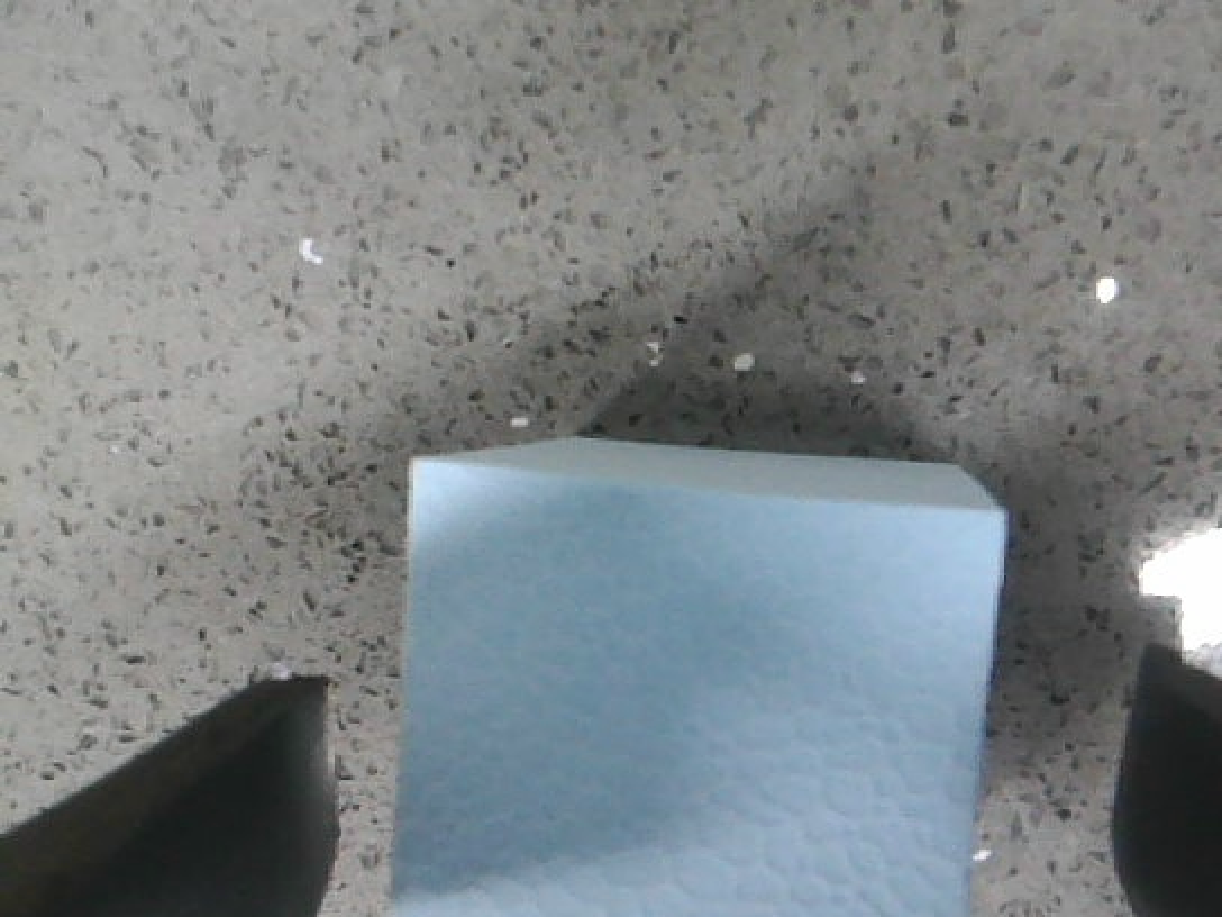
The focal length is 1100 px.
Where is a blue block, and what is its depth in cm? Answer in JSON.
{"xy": [697, 668], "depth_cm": 11.0}
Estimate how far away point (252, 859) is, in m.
0.085
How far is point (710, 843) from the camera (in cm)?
11.1
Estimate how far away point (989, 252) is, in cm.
16.1
